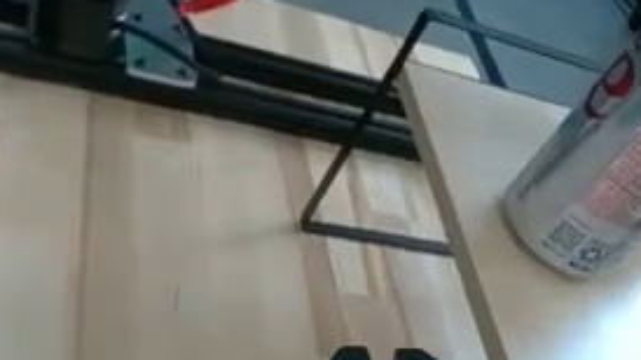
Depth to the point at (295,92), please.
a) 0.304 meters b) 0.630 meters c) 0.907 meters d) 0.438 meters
b
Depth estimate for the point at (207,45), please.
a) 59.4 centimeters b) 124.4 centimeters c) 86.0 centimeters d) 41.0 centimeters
a
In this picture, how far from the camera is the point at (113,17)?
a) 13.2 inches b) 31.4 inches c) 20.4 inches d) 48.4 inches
c
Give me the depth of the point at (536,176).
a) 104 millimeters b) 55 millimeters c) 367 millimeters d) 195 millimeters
c
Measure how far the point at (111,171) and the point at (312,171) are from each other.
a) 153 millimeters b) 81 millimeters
a
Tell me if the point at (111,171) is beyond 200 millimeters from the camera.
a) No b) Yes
b
